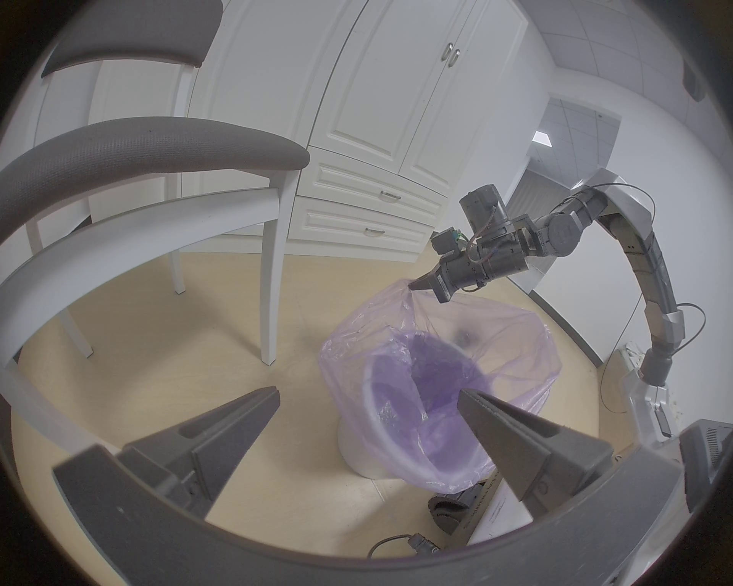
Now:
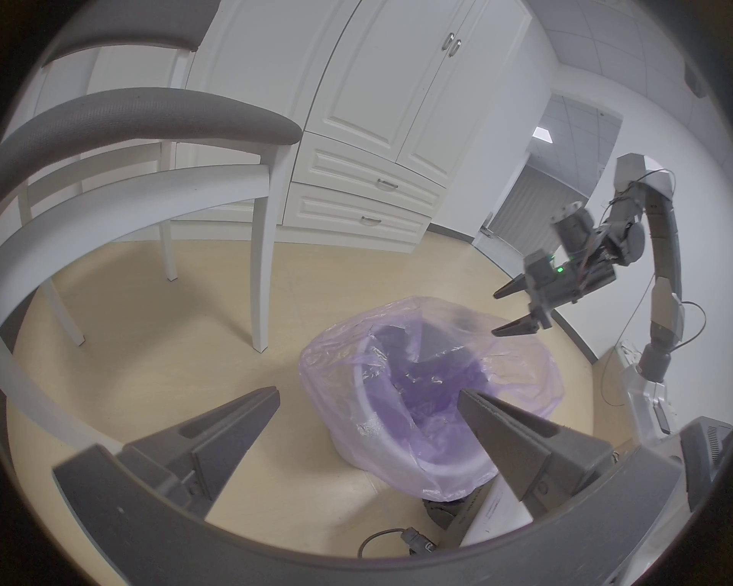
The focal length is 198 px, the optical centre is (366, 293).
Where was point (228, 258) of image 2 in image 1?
[235, 270]
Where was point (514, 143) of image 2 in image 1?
[513, 149]
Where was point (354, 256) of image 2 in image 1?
[358, 267]
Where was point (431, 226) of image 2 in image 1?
[433, 235]
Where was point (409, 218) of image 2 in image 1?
[412, 228]
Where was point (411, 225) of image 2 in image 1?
[414, 235]
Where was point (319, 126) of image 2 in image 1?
[322, 141]
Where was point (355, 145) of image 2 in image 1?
[358, 158]
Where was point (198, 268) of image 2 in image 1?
[205, 281]
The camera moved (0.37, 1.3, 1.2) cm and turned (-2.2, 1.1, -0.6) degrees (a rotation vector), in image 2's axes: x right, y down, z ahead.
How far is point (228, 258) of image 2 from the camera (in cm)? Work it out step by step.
Same point in image 1: (235, 270)
Lens distortion: too large to triangulate
Depth ≈ 60.1 cm
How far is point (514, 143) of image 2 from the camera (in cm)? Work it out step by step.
Same point in image 1: (513, 149)
Lens distortion: too large to triangulate
Depth ≈ 150.9 cm
